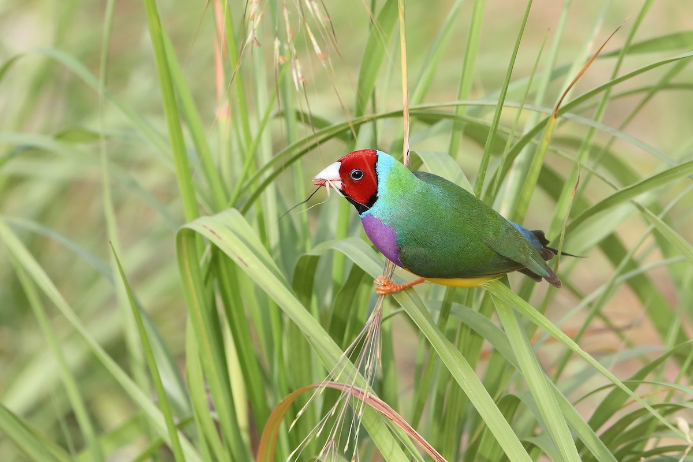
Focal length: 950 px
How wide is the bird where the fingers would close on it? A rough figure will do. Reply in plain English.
Roughly 2in.
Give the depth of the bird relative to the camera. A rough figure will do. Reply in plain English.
16in or so.
